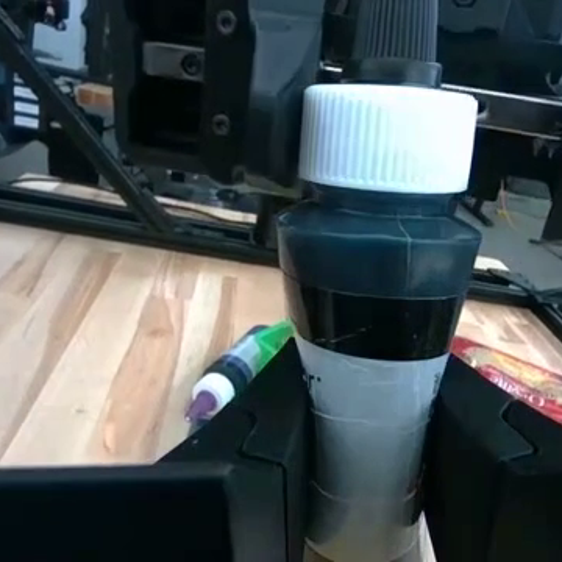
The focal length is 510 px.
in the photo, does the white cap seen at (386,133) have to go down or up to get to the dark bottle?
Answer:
Down.
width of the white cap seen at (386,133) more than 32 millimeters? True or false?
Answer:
False.
